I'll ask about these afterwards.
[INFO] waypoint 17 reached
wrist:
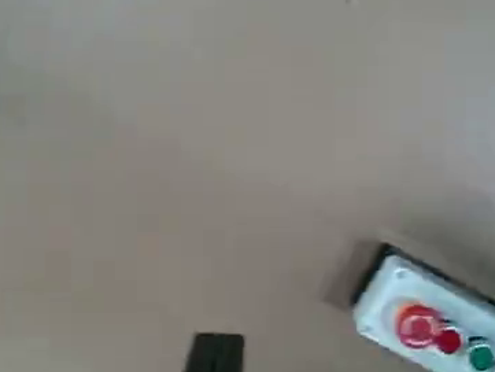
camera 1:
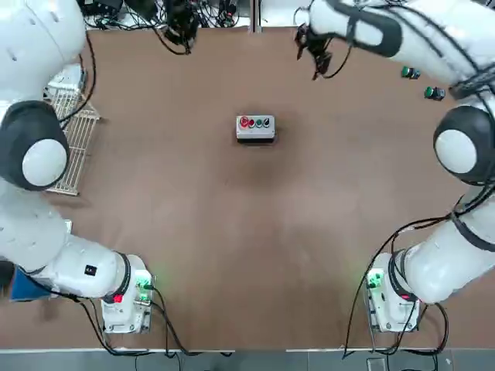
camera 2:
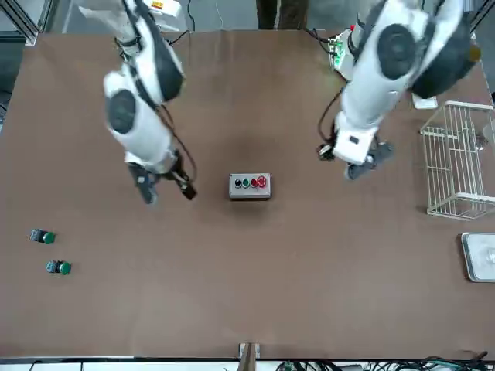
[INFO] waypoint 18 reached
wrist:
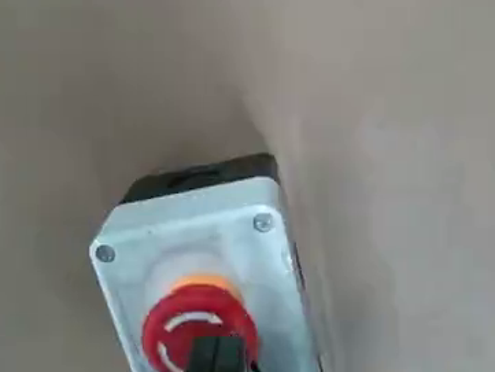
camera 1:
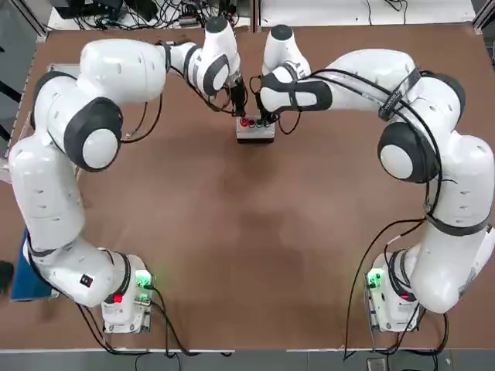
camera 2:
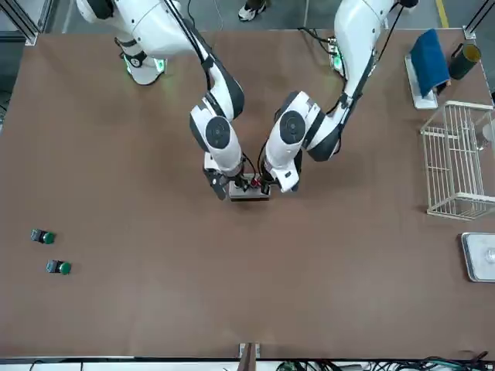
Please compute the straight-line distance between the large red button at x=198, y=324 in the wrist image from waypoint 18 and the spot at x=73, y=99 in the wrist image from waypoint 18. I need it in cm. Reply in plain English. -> Roughly 12.3 cm in a straight line.
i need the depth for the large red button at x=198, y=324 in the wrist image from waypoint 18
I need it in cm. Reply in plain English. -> Roughly 17.6 cm from the viewpoint.
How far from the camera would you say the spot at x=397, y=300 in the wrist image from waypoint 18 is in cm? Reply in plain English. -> Roughly 27.0 cm from the viewpoint.
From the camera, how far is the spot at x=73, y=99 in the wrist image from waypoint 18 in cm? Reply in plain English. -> Looks like 24.0 cm.
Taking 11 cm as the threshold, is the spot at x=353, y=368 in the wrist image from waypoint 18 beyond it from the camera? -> Yes
